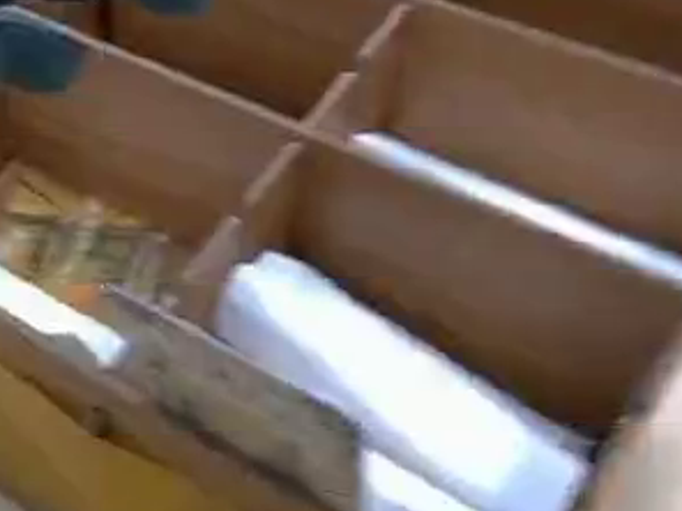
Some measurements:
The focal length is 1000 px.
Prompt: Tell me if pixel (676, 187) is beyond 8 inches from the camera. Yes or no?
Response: Yes

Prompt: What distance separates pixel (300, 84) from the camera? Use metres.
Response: Pixel (300, 84) appears at a camera distance of 0.287 metres.

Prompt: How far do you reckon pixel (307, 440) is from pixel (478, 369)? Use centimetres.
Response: The Euclidean distance from pixel (307, 440) to pixel (478, 369) measures 9.4 centimetres.

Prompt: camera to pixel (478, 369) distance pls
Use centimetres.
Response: Pixel (478, 369) lies at roughly 26.0 centimetres from the camera.

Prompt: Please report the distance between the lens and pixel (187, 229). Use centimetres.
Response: The range from the camera to pixel (187, 229) is 27.8 centimetres.

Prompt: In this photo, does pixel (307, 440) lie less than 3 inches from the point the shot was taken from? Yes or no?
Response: No

